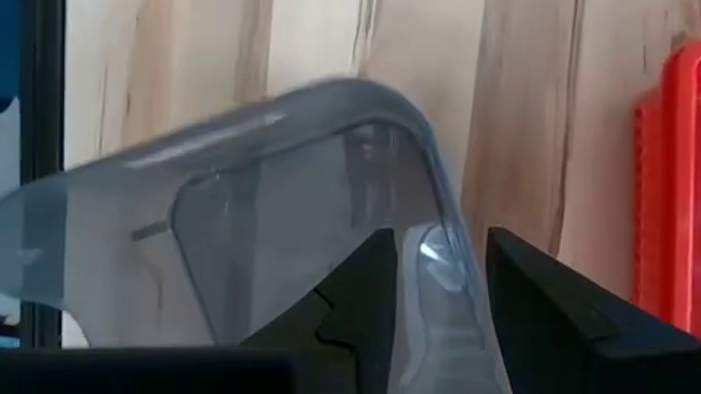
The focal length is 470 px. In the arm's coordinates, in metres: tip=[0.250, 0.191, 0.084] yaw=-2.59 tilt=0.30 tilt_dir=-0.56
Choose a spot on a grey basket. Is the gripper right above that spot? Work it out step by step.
Grey basket: at (434, 254)
Spot straight below the gripper: (451, 193)
Error right in the image ~ -0.007 m
Error up in the image ~ -0.027 m
Image right, in the arm's axes = (cos(yaw), sin(yaw)) = (cos(-2.59), sin(-2.59)) = (-0.852, -0.524)
Image up, in the arm's axes = (-sin(yaw), cos(yaw)) = (0.524, -0.852)
Move = error right * image right + error up * image up = -0.007 * (-0.852, -0.524) + (-0.027) * (0.524, -0.852) = (-0.008, 0.027) m
New position = tip + move = (0.250, 0.191) + (-0.008, 0.027) = (0.242, 0.218) m
Length of the move = sqrt((-0.008)**2 + 0.027**2) = 0.028 m
Lined up (within 0.02 m)? 0.028 >= 0.02, so no
